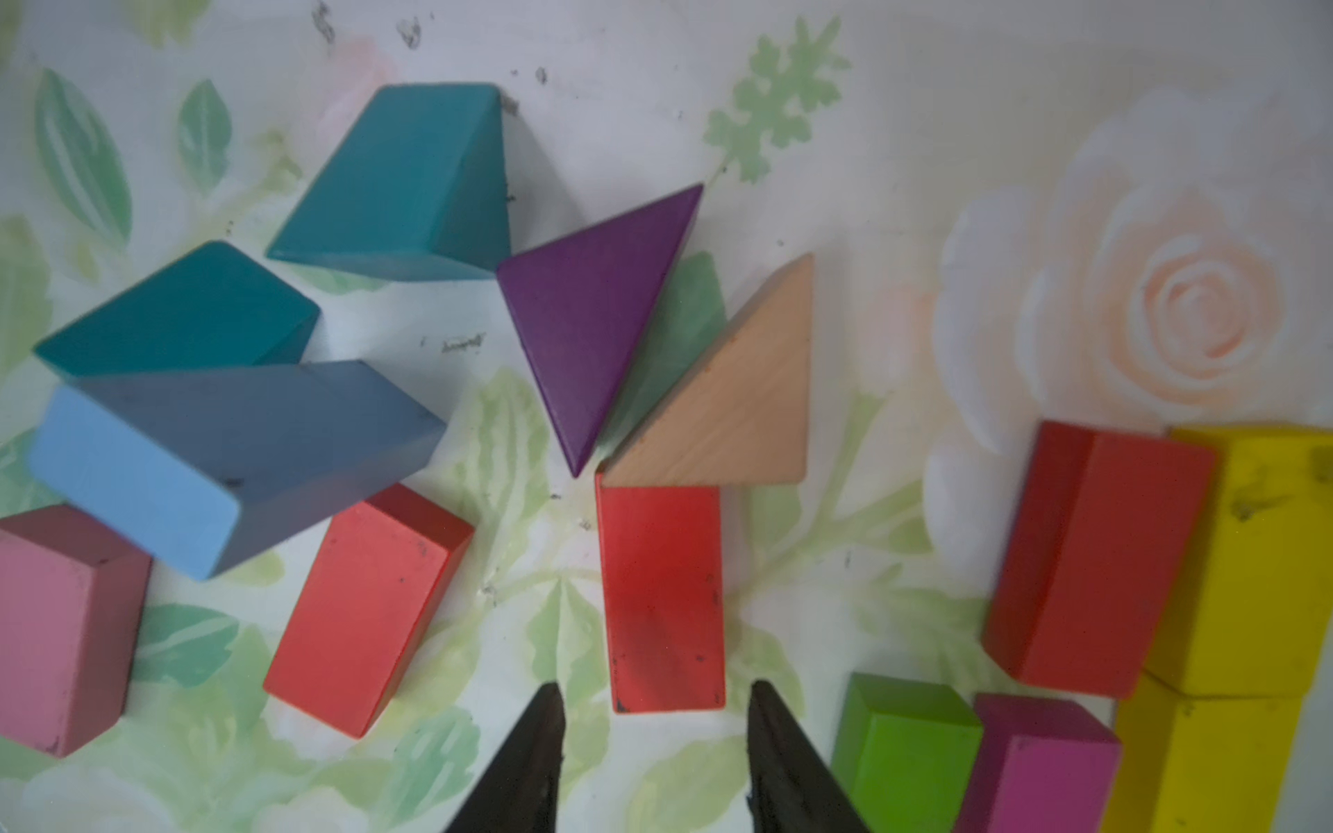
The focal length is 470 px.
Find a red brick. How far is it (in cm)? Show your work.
Location: (659, 591)
Opposite edges: (604, 601), (722, 597)
Span in the image = √((722 - 604)² + (601 - 597)²) = 118 px
Physical span ≈ 2.9 cm
Distance = focal length · physical span / span in the image = 470 · 2.9 / 118 = 11.6 cm
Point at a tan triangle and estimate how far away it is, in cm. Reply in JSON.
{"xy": [728, 405], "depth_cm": 9.2}
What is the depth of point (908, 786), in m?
0.122
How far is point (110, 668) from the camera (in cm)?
13.6
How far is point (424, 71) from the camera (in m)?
0.108
